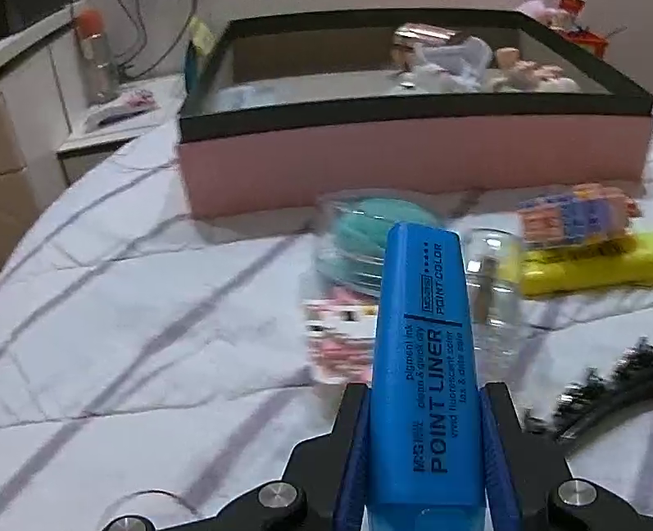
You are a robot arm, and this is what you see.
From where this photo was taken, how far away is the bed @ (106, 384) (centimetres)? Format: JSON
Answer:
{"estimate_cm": 18.6}
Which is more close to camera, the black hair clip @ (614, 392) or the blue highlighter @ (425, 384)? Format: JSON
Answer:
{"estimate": "blue highlighter"}
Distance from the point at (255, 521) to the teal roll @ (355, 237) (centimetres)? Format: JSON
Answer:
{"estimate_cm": 12.9}
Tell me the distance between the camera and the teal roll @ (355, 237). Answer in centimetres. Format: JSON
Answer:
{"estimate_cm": 18.7}
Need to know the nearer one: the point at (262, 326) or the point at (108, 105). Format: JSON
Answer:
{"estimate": "point at (262, 326)"}
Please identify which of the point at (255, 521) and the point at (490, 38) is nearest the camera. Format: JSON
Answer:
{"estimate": "point at (255, 521)"}
